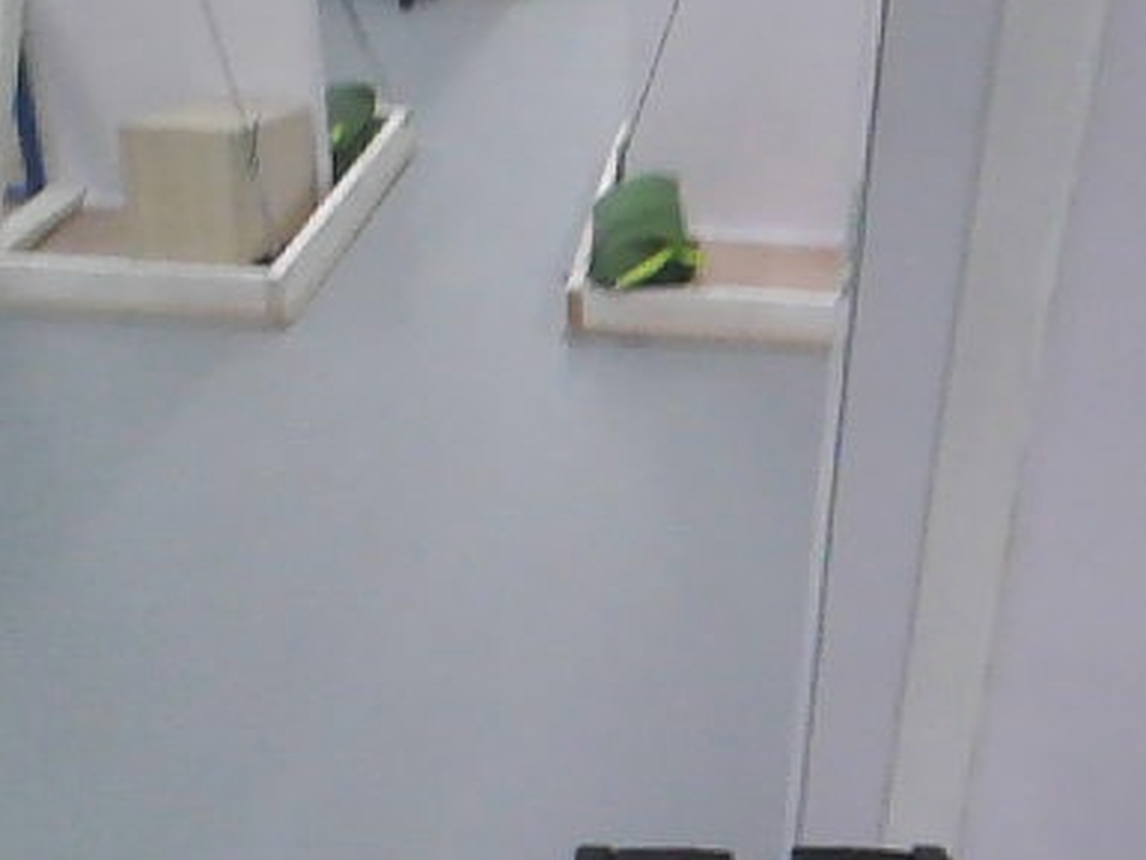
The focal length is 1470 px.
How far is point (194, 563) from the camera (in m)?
2.043
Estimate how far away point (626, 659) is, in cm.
189.5
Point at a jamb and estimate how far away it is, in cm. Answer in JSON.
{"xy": [956, 373], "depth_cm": 48.2}
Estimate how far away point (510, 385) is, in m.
2.601
